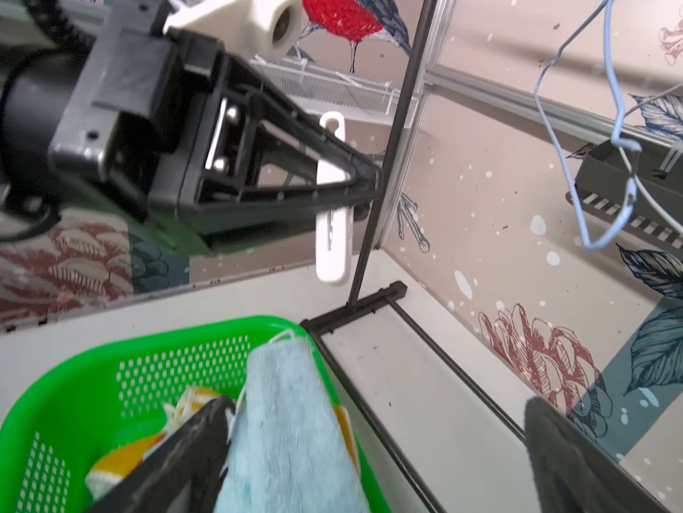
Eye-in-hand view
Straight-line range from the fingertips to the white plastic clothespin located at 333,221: 75 mm.
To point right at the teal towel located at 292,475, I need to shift 60 mm to the left and 153 mm down.
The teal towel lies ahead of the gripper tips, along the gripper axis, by 65 mm.
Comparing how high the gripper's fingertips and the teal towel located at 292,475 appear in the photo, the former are higher.
